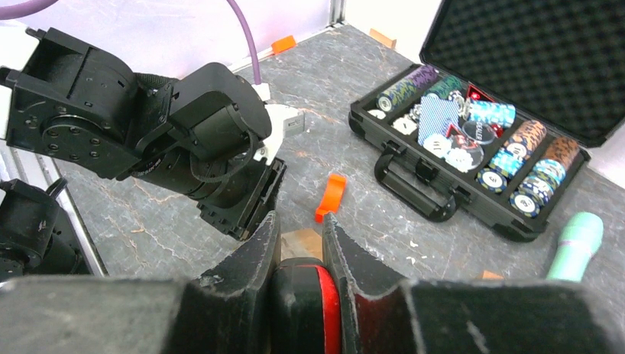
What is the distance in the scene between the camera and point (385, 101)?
0.568 m

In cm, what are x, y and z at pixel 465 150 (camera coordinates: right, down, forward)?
(23.1, -4.0, 50.1)

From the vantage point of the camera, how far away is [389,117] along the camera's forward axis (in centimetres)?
54.6

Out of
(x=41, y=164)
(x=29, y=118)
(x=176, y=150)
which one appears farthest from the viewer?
(x=41, y=164)

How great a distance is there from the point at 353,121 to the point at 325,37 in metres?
0.336

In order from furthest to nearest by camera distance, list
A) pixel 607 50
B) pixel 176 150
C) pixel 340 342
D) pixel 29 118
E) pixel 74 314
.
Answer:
pixel 607 50 > pixel 176 150 > pixel 29 118 > pixel 340 342 > pixel 74 314

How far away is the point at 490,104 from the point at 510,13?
0.141 m

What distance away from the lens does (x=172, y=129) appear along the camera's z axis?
24.1 cm

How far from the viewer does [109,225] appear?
472 mm

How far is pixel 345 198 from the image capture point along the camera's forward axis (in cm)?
51.4

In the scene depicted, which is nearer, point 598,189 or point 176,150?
point 176,150

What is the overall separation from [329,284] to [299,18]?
850mm

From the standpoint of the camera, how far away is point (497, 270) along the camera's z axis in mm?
451

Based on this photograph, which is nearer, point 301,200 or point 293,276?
point 293,276

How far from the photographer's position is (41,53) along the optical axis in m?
0.212

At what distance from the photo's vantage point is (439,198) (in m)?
0.507

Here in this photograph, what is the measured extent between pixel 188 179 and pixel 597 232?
52.2cm

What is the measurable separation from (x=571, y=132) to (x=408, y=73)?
0.282m

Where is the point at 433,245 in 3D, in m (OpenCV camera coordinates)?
(0.172, 0.098, 0.471)

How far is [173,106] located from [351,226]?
0.586ft

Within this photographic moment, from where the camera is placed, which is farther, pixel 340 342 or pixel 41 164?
pixel 41 164

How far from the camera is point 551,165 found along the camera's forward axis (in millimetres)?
481

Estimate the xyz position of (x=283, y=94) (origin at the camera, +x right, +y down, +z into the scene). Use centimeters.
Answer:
(-5.7, -16.5, 66.1)
